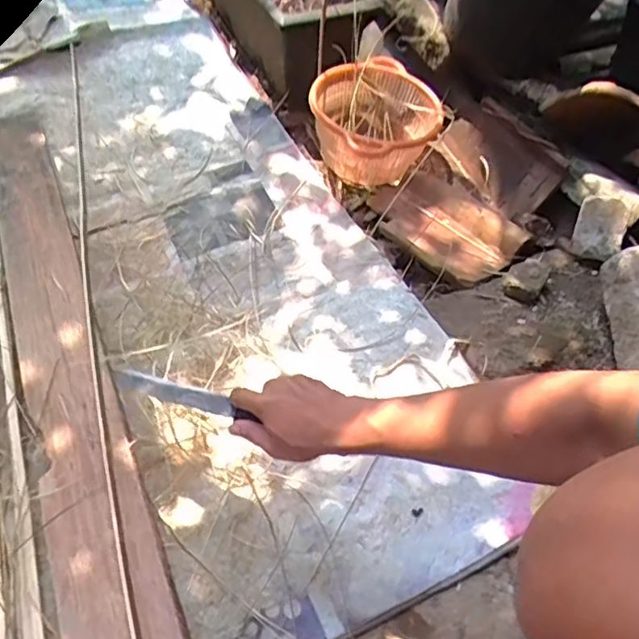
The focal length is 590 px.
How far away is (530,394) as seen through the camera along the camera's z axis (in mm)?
429

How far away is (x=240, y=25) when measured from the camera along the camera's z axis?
1433 mm

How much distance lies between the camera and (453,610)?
0.659 meters

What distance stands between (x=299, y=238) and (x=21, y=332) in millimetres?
502

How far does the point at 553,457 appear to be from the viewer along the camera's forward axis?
0.432 metres

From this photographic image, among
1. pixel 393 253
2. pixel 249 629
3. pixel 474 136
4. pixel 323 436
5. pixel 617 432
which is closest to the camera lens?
pixel 617 432

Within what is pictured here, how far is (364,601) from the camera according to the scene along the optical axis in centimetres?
66.3

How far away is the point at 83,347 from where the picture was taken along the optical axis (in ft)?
2.630

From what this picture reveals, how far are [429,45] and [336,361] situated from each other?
735 millimetres

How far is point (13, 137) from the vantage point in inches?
48.86

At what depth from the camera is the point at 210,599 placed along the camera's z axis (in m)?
0.662

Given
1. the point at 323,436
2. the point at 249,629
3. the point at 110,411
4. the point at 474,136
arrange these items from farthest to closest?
the point at 474,136, the point at 110,411, the point at 249,629, the point at 323,436

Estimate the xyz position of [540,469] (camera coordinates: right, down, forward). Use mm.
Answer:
(165, 112, 444)

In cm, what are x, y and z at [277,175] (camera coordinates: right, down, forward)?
(-8.8, -29.8, 122.8)

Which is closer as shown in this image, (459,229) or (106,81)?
(459,229)

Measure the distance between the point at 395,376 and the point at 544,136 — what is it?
0.541 metres

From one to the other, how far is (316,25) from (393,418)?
2.950 feet

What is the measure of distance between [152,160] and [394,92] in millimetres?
521

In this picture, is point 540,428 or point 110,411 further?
point 110,411

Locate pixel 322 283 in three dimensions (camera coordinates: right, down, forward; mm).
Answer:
(5, -62, 1022)

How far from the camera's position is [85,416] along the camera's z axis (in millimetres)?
728

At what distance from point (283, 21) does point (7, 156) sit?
0.602m

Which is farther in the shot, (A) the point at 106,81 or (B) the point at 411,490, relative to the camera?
(A) the point at 106,81
